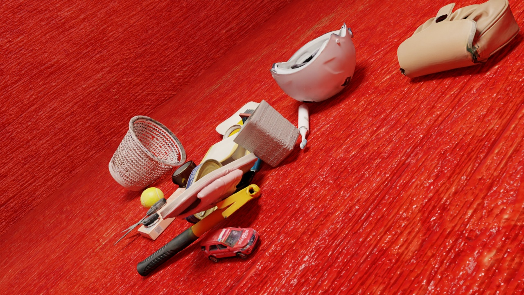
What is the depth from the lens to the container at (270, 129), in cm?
84.1
